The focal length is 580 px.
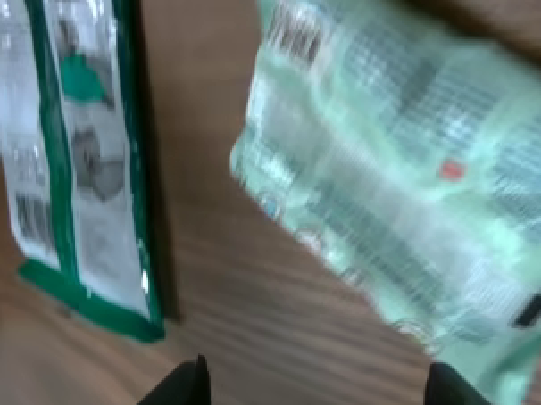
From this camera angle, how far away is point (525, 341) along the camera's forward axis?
0.144 meters

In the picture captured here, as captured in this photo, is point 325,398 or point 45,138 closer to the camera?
point 325,398

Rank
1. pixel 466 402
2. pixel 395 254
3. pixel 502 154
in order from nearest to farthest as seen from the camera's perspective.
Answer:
pixel 466 402 < pixel 502 154 < pixel 395 254

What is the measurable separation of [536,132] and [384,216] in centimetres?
4.8

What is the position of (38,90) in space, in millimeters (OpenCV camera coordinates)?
(-121, -59, 311)

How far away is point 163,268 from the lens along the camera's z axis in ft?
0.963

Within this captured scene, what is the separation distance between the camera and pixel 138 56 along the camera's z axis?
0.257 meters

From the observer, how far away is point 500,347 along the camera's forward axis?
146 mm

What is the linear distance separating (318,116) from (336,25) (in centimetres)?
2.6

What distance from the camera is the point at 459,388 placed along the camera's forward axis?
0.261ft

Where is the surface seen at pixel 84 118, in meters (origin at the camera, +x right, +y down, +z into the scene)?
(-0.088, -0.040, 0.283)

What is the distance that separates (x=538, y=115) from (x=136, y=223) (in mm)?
198

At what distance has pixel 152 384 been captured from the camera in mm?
339

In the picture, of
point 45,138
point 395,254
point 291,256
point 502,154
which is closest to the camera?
point 502,154

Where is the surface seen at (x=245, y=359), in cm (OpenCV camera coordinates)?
(-1.1, 7.0, 26.5)

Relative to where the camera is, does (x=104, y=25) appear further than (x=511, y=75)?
Yes

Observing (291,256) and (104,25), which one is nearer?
(291,256)

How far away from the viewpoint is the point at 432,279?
15.2 centimetres

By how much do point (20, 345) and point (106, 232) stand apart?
24.8 centimetres

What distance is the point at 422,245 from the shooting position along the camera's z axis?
0.495 feet

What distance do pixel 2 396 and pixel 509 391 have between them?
0.542 metres

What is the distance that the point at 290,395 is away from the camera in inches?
9.83

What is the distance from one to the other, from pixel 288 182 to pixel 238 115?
0.054 m
